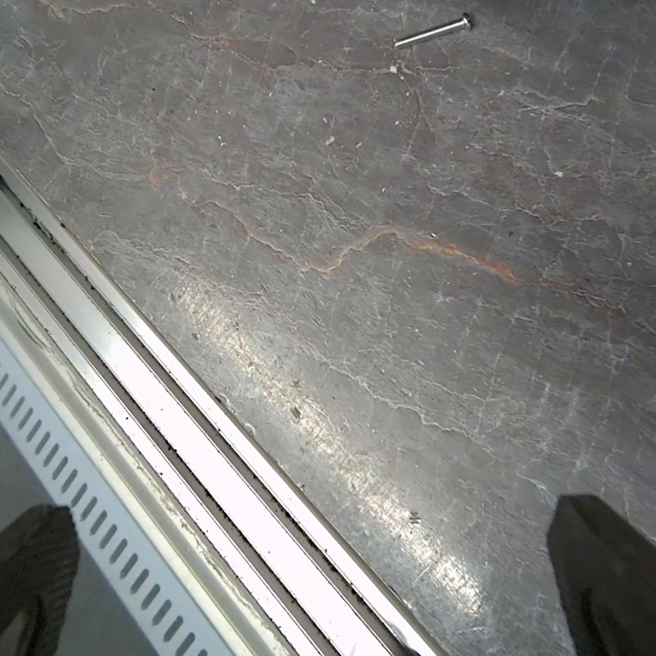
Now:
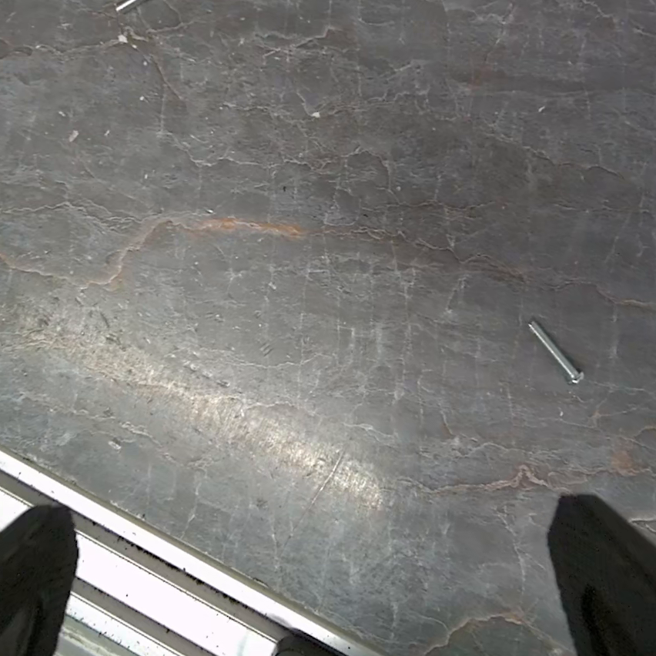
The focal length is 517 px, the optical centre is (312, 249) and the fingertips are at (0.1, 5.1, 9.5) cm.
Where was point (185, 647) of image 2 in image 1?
[306, 622]
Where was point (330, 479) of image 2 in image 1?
[489, 521]
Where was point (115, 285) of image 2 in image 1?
[332, 275]
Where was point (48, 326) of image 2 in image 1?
[266, 293]
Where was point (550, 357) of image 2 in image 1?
out of view
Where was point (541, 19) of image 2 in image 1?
out of view
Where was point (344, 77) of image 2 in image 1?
[596, 146]
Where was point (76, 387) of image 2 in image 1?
[276, 352]
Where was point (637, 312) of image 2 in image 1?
out of view
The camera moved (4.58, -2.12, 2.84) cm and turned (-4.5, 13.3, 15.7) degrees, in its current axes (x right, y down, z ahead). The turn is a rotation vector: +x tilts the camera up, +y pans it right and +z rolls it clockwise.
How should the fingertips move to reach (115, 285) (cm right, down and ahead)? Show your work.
In image 1: (332, 275)
Lens distortion: small
With the camera's turn undone = (332, 275) rotated by (4.5, -13.3, -15.7) degrees = (213, 245)
Parallax in x = 213 − 115 = 98 px
Pixels from centre = 213 − 312 = -99 px
Depth = (focal length × move right − pixels from centre × move ahead) / parallax = (517 × 4.58 − (-99) × 2.84) / 98 = (2367.86 − (-281.16)) / 98 = 2649.02 / 98 = 27.0 cm
Right of the camera ≈ -10.3 cm
Down from the camera ≈ 1.7 cm
From the fingertips = (right, down, depth) − fingertips = (-10.3, 1.7, 27.0) − (0.1, 5.1, 9.5) = (-10.4, -3.4, 17.5) cm
Would the fingertips close on that exact spot? no
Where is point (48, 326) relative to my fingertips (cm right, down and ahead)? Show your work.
In image 1: (266, 293)
Lens distortion: small
With the camera's turn undone = (266, 293) rotated by (4.5, -13.3, -15.7) degrees = (151, 282)
Parallax in x = 151 − 48 = 103 px
Pixels from centre = 151 − 312 = -161 px
Depth = (focal length × move right − pixels from centre × move ahead) / parallax = (517 × 4.58 − (-161) × 2.84) / 103 = (2367.86 − (-457.24)) / 103 = 2825.1 / 103 = 27.4 cm
Right of the camera ≈ -14.0 cm
Down from the camera ≈ 3.8 cm
From the fingertips = (right, down, depth) − fingertips = (-14.0, 3.8, 27.4) − (0.1, 5.1, 9.5) = (-14.1, -1.3, 17.9) cm
Would the fingertips close on that exact spot? no
